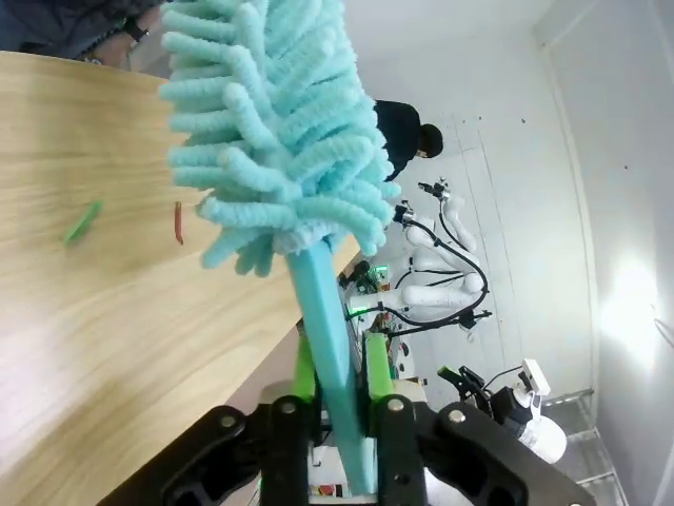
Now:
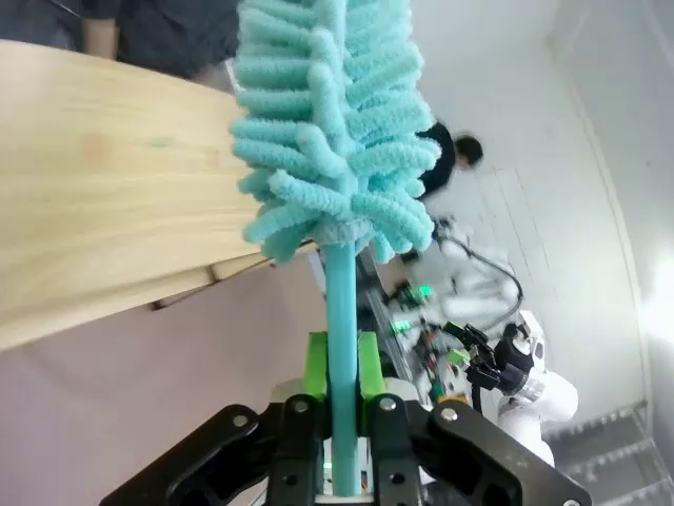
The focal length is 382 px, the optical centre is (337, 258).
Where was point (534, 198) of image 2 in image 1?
[500, 183]
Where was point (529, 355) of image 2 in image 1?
[528, 408]
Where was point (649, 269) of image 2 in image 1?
[610, 268]
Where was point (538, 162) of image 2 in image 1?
[508, 148]
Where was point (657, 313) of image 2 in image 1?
[613, 312]
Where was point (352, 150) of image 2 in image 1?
moved
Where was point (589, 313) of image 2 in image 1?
[543, 303]
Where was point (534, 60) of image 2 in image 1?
[518, 44]
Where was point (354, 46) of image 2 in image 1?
moved
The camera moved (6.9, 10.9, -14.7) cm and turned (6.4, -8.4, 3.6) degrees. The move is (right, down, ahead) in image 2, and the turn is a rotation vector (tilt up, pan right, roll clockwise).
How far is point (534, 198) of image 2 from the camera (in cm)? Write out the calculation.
In image 1: (500, 183)
Lens distortion: too large to triangulate
Estimated depth ~ 288.1 cm
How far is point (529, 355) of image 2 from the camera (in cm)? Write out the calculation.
In image 1: (528, 408)
Lens distortion: too large to triangulate
Estimated depth ~ 62.6 cm
